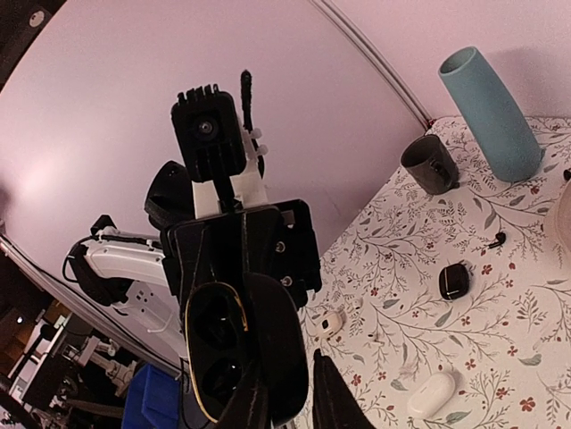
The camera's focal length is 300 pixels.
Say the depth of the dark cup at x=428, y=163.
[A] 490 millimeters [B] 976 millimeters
A
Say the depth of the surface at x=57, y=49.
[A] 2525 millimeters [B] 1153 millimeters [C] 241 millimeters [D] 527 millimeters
D
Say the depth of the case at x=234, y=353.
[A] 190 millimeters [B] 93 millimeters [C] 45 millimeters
B
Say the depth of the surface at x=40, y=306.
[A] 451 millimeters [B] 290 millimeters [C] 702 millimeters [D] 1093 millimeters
C
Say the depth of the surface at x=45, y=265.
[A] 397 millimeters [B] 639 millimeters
B
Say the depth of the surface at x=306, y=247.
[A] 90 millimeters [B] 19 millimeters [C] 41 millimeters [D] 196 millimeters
D
